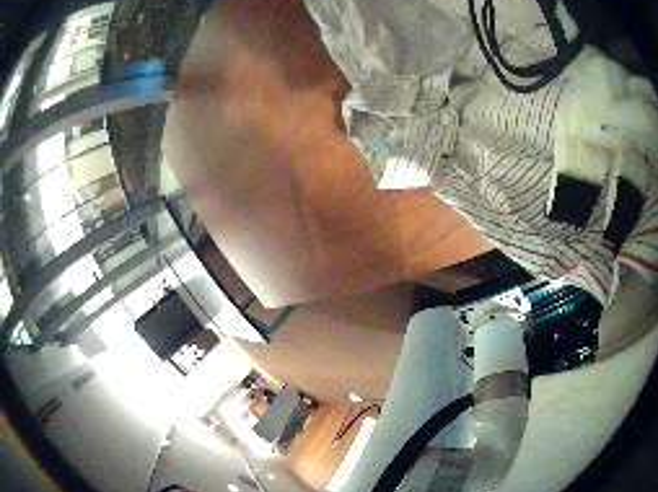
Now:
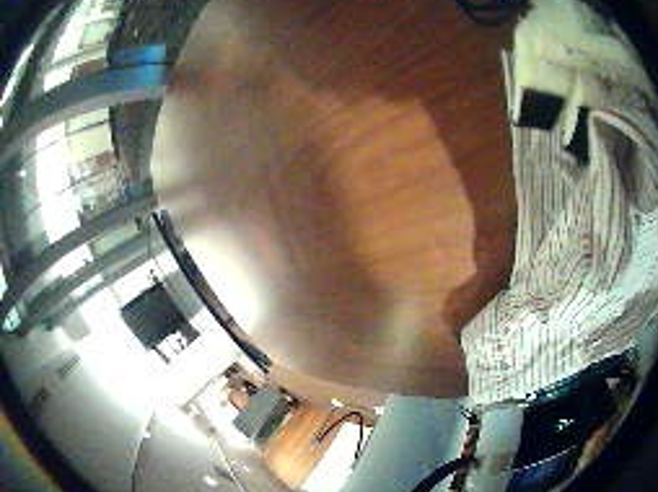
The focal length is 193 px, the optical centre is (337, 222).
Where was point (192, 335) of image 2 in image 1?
[208, 346]
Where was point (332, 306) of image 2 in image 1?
[287, 184]
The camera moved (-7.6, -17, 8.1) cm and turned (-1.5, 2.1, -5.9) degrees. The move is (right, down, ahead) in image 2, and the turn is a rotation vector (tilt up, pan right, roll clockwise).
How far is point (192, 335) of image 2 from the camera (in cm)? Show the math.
Same point in image 1: (208, 346)
Lens distortion: too large to triangulate
Estimated depth ≈ 451.9 cm
